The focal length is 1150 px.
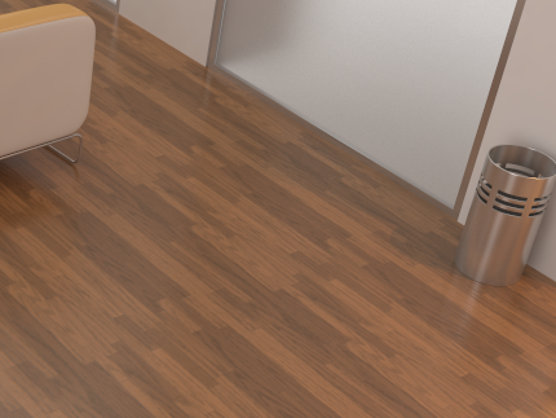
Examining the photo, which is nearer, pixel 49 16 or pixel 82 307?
pixel 82 307

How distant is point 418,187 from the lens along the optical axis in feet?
15.6

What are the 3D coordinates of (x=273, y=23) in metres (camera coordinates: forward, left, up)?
(5.14, 0.02, 0.81)

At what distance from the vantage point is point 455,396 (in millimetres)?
3660

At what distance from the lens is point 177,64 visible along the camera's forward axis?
549 cm

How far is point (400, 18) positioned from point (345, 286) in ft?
3.85

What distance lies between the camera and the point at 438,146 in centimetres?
464

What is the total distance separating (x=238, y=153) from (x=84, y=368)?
1605 mm

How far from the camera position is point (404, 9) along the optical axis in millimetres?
4599

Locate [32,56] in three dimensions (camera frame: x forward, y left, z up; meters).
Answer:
(4.01, 0.86, 0.54)

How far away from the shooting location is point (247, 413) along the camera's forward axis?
3402 mm

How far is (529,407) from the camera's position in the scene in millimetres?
3683

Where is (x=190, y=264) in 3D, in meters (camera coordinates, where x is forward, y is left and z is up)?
(4.03, 0.31, -0.20)

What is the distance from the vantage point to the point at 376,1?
15.4 ft

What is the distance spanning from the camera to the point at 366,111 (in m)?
4.87

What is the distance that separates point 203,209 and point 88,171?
1.61 ft

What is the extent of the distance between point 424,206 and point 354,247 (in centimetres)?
50

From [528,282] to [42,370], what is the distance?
1878 millimetres

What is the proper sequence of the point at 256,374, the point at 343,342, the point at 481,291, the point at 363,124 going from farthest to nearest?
the point at 363,124 > the point at 481,291 > the point at 343,342 > the point at 256,374

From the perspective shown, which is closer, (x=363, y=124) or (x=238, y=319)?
(x=238, y=319)

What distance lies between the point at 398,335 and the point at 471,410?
0.39 m

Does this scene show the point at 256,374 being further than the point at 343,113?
No

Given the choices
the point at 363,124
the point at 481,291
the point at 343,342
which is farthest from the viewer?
the point at 363,124
